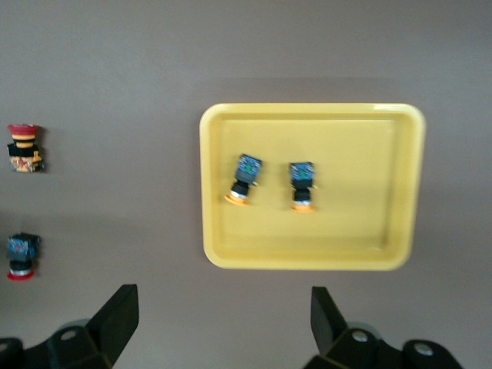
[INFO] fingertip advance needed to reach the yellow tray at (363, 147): 31.9 centimeters
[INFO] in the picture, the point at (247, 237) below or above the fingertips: above
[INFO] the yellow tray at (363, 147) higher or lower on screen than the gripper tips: higher
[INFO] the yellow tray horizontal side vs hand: right
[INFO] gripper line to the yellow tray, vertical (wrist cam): 8.3 centimeters up
